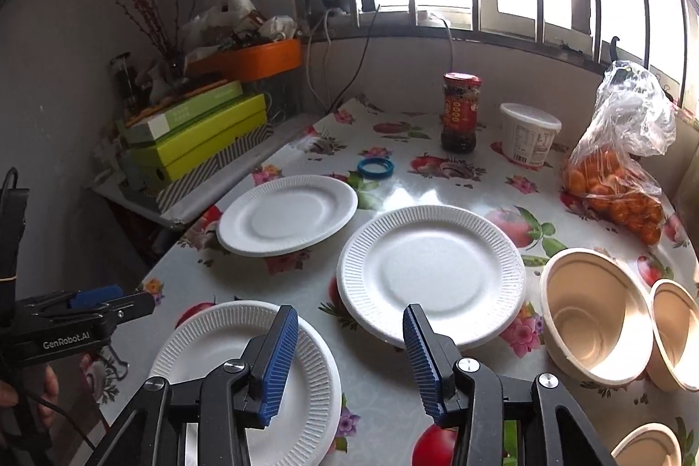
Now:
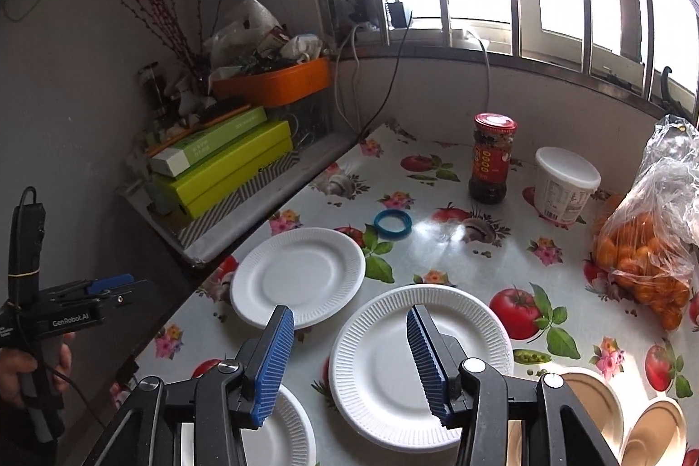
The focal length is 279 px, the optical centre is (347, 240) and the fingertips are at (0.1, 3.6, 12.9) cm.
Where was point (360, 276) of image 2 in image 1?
[352, 206]
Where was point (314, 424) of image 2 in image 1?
[332, 349]
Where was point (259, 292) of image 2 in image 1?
[248, 230]
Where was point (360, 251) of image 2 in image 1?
[349, 187]
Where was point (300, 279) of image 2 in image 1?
[290, 215]
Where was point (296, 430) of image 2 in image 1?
[314, 365]
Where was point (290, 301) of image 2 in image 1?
[282, 234]
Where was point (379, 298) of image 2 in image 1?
[377, 218]
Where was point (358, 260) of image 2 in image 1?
[348, 194]
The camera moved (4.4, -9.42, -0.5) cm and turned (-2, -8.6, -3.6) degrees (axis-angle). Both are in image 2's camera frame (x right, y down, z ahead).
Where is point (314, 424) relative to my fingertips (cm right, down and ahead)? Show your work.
In image 1: (332, 349)
Lens distortion: too large to triangulate
Estimated depth ≈ 22.0 cm
Right of the camera ≈ -3.1 cm
Down from the camera ≈ 17.4 cm
Offset = (right, down, depth) - fingertips = (-3.1, 17.4, 22.0) - (0.1, 3.6, 12.9) = (-3.2, 13.8, 9.1) cm
Between the fingers? no
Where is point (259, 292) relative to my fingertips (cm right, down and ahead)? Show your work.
In image 1: (248, 230)
Lens distortion: small
Without the rotation = (248, 230) rotated by (2, 8.6, 3.6) degrees = (294, 216)
Shift in y = 216 - 292 = -76 px
Pixels from centre = 216 - 240 = -24 px
Depth = (focal length * move down - pixels from centre * move ahead) / shift = (279 * (-9.42) - (-24) * (-0.5)) / (-76) = (-2628.18 - 12) / (-76) = -2640.18 / (-76) = 34.7 cm
Right of the camera ≈ -11.5 cm
Down from the camera ≈ 6.9 cm
Offset = (right, down, depth) - fingertips = (-11.5, 6.9, 34.7) - (0.1, 3.6, 12.9) = (-11.6, 3.3, 21.8) cm
Between the fingers? no
